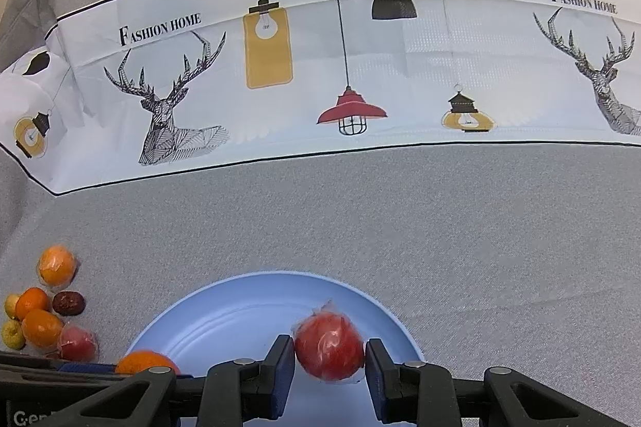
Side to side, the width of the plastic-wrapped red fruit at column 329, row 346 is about 25mm.
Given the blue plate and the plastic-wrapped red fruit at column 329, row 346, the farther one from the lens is the blue plate.
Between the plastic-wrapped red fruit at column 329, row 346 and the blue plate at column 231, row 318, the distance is 141mm.
